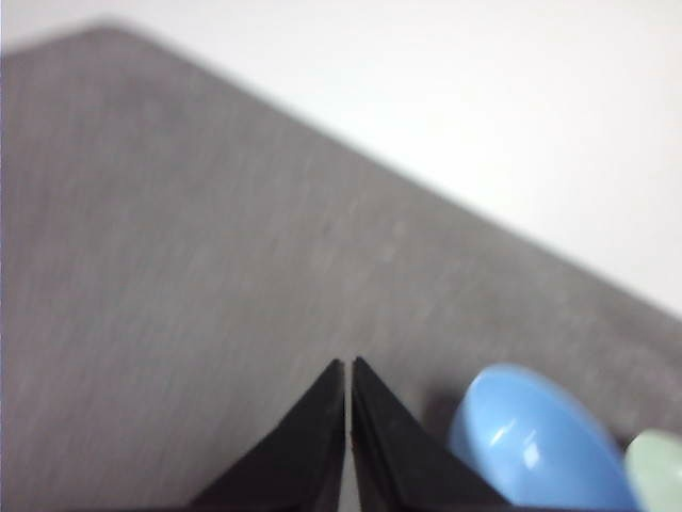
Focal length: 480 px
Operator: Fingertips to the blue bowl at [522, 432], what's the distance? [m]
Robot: 0.290
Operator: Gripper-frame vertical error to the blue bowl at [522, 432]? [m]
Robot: down by 0.179
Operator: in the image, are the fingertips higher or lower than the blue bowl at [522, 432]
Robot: higher
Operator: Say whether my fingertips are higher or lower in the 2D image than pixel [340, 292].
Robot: lower
